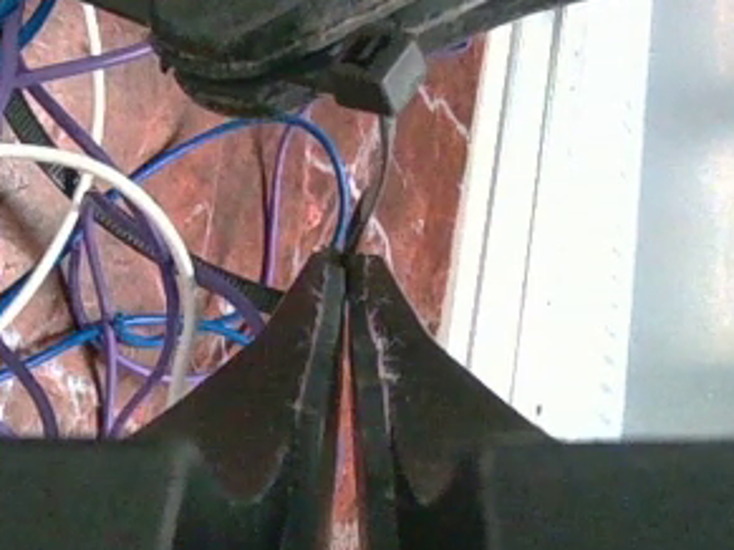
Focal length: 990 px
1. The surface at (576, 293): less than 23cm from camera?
no
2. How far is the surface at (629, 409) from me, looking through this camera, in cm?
Its depth is about 40.7cm.
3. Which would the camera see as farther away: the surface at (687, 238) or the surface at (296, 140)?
The surface at (687, 238) is more distant.
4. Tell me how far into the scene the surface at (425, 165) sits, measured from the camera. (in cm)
28.5cm from the camera.
